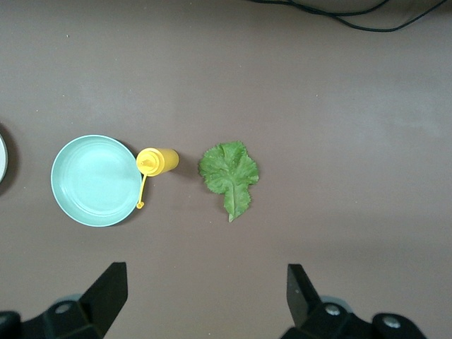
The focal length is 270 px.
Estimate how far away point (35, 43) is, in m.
0.58
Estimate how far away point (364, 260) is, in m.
0.60
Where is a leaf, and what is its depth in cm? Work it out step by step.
Location: (228, 169)
Edge pixels: (214, 147), (249, 203)
Size in the image = sqrt((249 - 214)^2 + (203 - 147)^2) = 66 px
Real size ≈ 14.3 cm
Depth = focal length * real size / size in the image = 270 * 14.3 / 66 = 58.5 cm
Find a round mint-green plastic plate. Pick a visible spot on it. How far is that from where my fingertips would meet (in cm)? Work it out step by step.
Where the fingertips would meet: at (209, 270), depth ≈ 16.4 cm
Round mint-green plastic plate: at (96, 176), depth ≈ 59.9 cm
Forward = object depth - fingertip depth = 59.9 - 16.4 = 43.5 cm
Right of the fingertips ≈ -27.9 cm
Down from the fingertips ≈ -4.6 cm
Total distance = sqrt(forward^2 + right^2 + down^2) = sqrt(43.5^2 + (-27.9)^2 + (-4.6)^2) = 51.9 cm
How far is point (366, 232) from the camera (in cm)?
59.4
